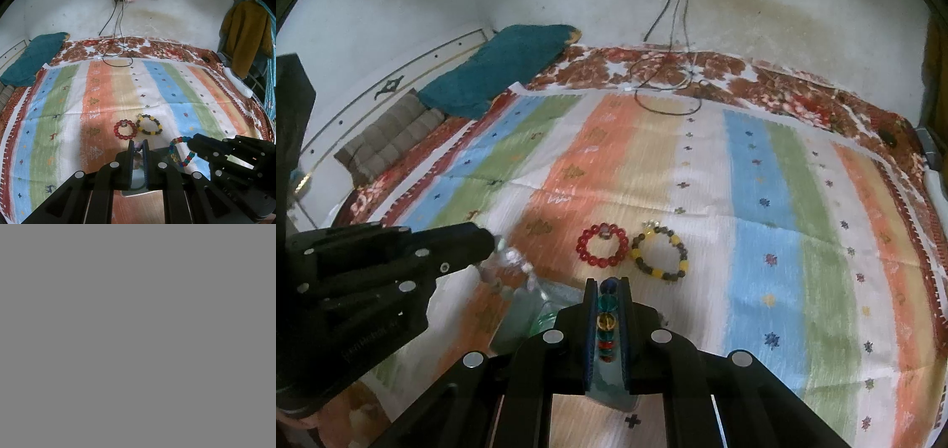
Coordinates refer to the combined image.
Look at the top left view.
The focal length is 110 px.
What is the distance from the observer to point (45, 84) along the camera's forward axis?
42.5 cm

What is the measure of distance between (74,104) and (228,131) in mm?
650

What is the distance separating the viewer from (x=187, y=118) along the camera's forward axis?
395mm

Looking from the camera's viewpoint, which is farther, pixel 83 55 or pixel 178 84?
pixel 83 55

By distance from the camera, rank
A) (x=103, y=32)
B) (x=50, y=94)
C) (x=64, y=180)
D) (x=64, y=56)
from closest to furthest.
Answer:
(x=64, y=180) < (x=50, y=94) < (x=64, y=56) < (x=103, y=32)

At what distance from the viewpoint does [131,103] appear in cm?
40.8

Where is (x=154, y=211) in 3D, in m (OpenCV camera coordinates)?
(0.039, 0.228, 0.183)

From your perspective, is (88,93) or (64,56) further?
(64,56)

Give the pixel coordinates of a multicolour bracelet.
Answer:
(180, 151)

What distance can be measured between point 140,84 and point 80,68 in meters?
0.348

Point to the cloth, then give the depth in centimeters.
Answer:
(173, 97), 46.0 centimeters

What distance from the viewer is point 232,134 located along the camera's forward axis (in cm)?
37.6

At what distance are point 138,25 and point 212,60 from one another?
2.550 feet

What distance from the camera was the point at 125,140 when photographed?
31.0 cm

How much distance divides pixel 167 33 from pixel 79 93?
3.112ft

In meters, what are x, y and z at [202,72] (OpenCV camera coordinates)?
(0.500, -0.308, 0.738)

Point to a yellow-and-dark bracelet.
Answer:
[149, 124]

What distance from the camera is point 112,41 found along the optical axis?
77.4 centimetres

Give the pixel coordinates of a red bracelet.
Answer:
(125, 130)

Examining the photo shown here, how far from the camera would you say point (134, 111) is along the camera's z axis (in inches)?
15.22

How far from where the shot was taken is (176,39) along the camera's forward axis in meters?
0.908
